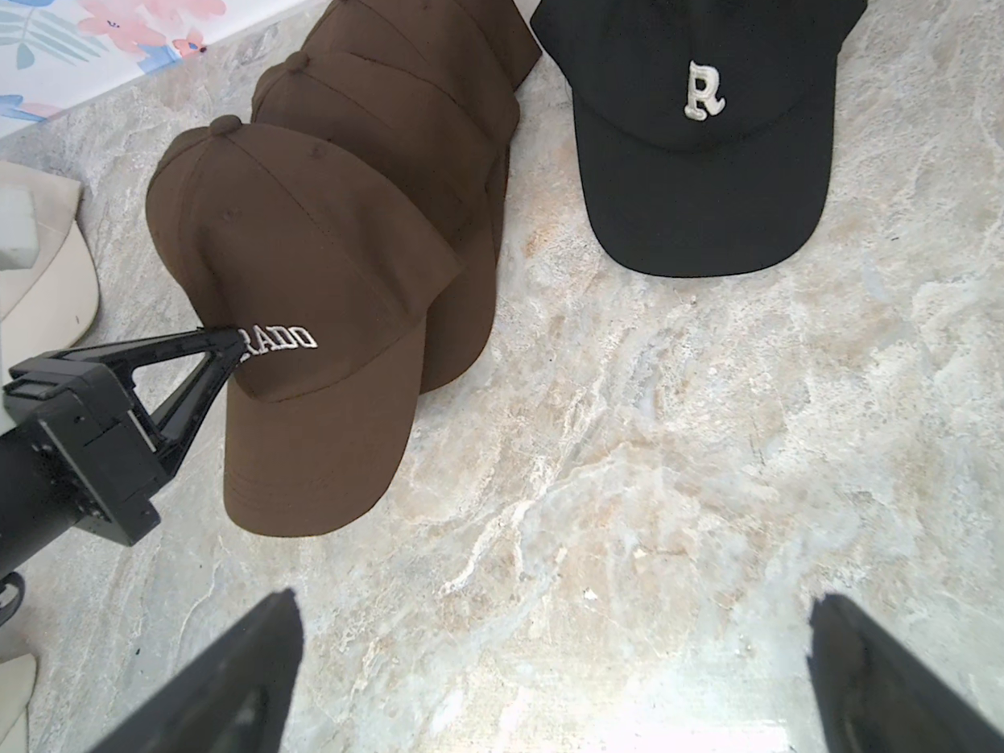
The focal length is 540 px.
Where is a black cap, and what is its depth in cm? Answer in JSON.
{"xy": [703, 6], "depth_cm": 29.8}
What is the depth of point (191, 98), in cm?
55.9
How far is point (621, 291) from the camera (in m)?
0.40
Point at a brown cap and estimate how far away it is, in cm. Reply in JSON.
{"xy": [300, 250], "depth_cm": 29.1}
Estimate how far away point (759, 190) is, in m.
0.36
